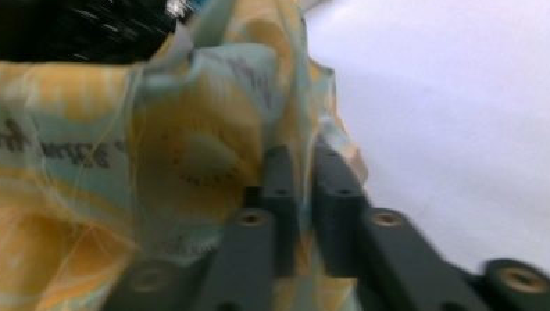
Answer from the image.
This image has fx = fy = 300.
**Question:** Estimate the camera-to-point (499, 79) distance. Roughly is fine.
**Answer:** It's about 8 inches away.

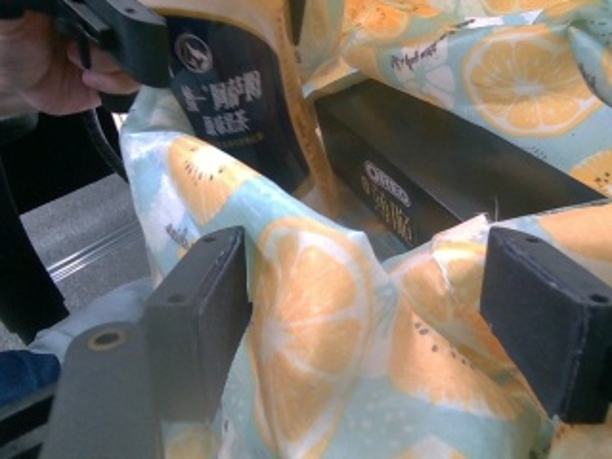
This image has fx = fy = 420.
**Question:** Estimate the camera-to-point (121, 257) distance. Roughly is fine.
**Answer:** It's about 56 inches away.

